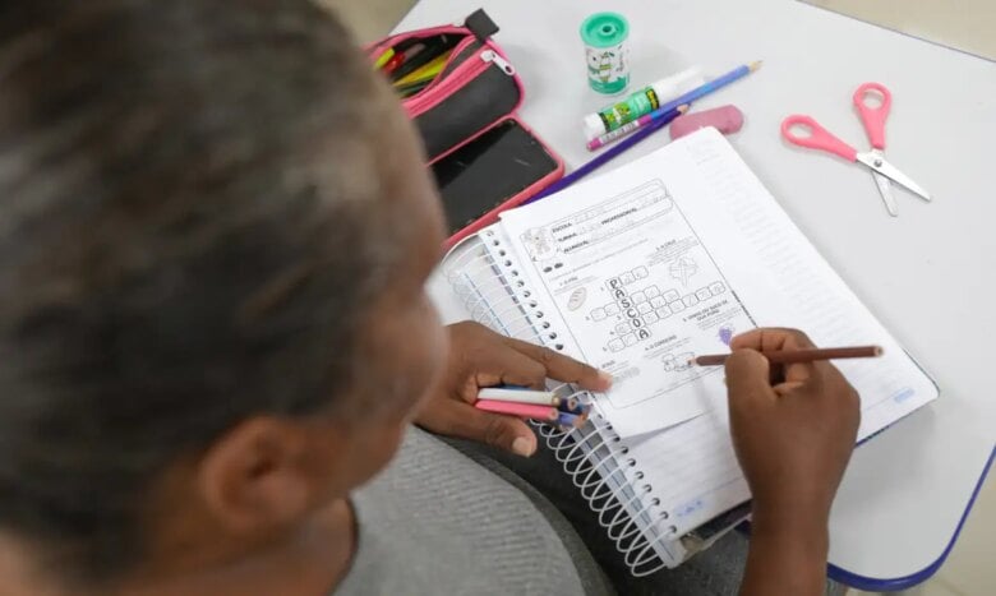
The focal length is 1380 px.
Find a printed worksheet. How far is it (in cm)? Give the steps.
Location: (635, 299)
Endpoints: (576, 204), (709, 409)
Span in pixels = √((709 - 576)² + (409 - 204)²) = 244 px
Actual span ≈ 17.0 cm
Distance = focal length · actual span / span in pixels = 1380 · 17.0 / 244 = 96.1 cm
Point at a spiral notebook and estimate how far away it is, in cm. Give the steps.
Location: (664, 313)
Endpoints: (584, 183), (745, 512)
Span in pixels = √((745 - 584)² + (512 - 183)²) = 366 px
Actual span ≈ 25.5 cm
Distance = focal length · actual span / span in pixels = 1380 · 25.5 / 366 = 96.1 cm
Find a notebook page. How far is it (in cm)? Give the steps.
Location: (766, 301)
Endpoints: (709, 129), (747, 497)
Span in pixels = √((747 - 709)² + (497 - 129)²) = 370 px
Actual span ≈ 25.5 cm
Distance = focal length · actual span / span in pixels = 1380 · 25.5 / 370 = 95.1 cm
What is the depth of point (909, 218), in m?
0.975
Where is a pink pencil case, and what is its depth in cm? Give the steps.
Location: (469, 112)
Endpoints: (443, 26), (497, 217)
Span in pixels = √((497 - 443)² + (217 - 26)²) = 198 px
Actual span ≈ 15.3 cm
Distance = focal length · actual span / span in pixels = 1380 · 15.3 / 198 = 106.6 cm
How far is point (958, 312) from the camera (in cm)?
93.4
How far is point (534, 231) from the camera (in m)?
0.999
